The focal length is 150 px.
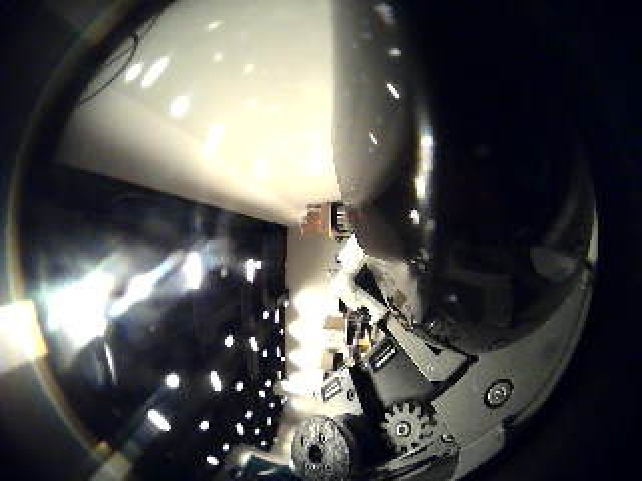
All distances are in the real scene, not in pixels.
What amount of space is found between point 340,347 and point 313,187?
17.549ft

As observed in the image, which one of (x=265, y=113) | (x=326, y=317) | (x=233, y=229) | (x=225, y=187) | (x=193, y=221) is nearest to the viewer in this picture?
(x=265, y=113)

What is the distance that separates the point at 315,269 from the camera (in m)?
5.452

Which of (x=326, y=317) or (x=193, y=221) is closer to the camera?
(x=193, y=221)

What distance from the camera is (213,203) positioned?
8.066ft

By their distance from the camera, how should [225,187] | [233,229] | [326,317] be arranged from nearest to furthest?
[225,187] → [233,229] → [326,317]

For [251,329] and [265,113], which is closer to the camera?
[265,113]

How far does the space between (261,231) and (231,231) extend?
1216 millimetres

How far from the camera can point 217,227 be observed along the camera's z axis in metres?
3.002

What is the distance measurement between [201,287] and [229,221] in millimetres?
1666

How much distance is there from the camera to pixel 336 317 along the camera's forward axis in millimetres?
4914

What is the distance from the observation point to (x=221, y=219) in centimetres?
310.7

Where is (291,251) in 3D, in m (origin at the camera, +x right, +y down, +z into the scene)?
(-1.109, 0.560, 5.935)

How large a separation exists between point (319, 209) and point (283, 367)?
257.19 inches

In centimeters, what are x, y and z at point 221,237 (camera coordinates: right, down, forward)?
(-226.0, 0.0, 310.8)

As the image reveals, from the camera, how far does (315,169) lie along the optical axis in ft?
4.216

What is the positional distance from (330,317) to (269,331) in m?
2.166

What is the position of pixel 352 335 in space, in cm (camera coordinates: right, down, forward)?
(88.1, 269.2, 363.8)

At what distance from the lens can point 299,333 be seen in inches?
200.66

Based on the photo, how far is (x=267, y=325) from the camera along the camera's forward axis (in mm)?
4513

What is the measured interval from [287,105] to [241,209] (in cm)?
286.6

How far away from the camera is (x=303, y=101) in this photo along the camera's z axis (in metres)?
0.565

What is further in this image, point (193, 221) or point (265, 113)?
point (193, 221)
